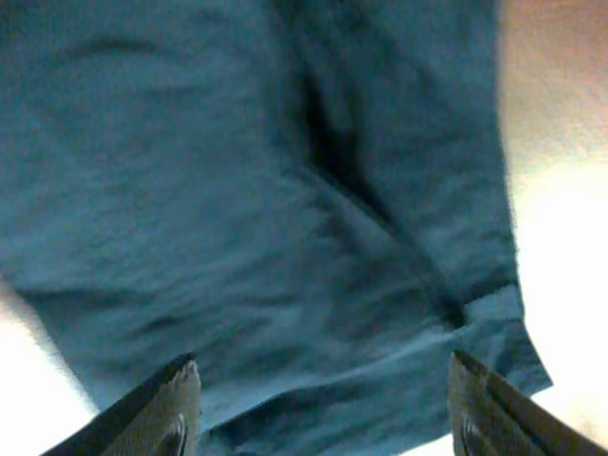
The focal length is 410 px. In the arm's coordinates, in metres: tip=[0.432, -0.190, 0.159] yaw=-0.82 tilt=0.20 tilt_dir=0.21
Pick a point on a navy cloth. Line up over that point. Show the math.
Navy cloth: pixel (217, 158)
Going straight down, the gripper lands at: (297, 208)
Gap right in the image ≈ -0.039 m
Gap up in the image ≈ 0.037 m
Image right, in the arm's axes = (cos(yaw), sin(yaw)) = (cos(-0.82), sin(-0.82)) = (0.682, -0.731)
Image up, in the arm's axes = (-sin(yaw), cos(yaw)) = (0.731, 0.682)
Move = gap right × image right + gap up × image up = -0.039 × (0.682, -0.731) + 0.037 × (0.731, 0.682) = (0.000, 0.054) m
Target = tip + move = (0.432, -0.190) + (0.000, 0.054) = (0.432, -0.136) m
Distance to move = √(0.000² + 0.054²) = 0.054 m
Already lined up (within 0.02 m)? 0.054 ≥ 0.02, so no
